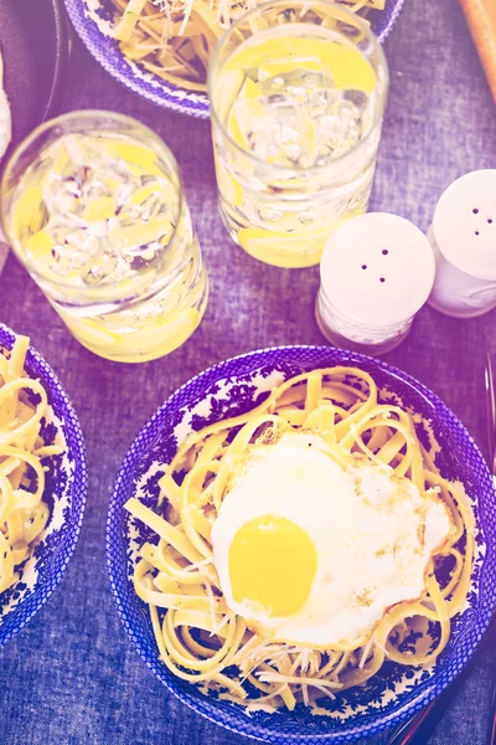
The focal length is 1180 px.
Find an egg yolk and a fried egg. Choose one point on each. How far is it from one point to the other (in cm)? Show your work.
Egg yolk: pixel (272, 564), depth ≈ 51.6 cm
Fried egg: pixel (321, 541), depth ≈ 52.1 cm
Gap across the image ≈ 2.4 cm
Depth gap = 52.1 - 51.6 = 0.5 cm
Straight-line distance = √(gap across the image² + depth gap²) = √(2.4² + 0.5²) = 2.5 cm
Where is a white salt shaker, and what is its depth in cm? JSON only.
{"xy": [373, 282], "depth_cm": 51.4}
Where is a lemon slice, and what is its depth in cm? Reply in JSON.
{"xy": [314, 50], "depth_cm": 53.2}
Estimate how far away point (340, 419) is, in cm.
56.0
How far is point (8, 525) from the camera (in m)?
0.525
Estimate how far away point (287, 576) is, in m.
0.516
